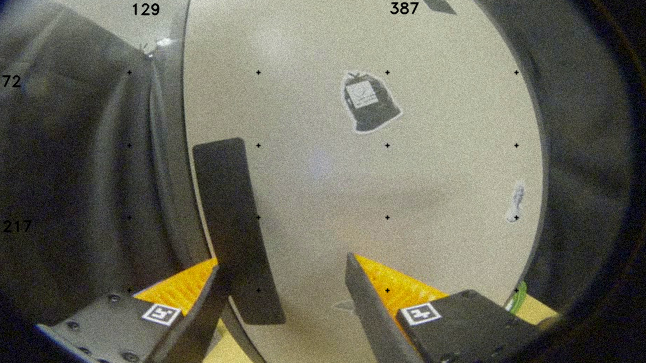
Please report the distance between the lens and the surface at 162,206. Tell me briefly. About 0.660 meters from the camera.
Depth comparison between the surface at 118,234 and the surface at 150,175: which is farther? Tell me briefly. the surface at 150,175
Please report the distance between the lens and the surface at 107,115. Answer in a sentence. Its depth is about 0.469 meters.
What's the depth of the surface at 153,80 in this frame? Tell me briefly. Looks like 0.684 meters.
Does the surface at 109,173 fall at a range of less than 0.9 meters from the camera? Yes.
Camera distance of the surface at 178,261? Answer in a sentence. The surface at 178,261 sits about 0.651 meters away.
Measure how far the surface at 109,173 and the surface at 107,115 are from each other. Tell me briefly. Around 0.228 meters, point to point.
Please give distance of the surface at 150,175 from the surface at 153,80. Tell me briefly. 0.476 meters
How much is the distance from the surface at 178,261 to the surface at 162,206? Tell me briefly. approx 0.232 meters
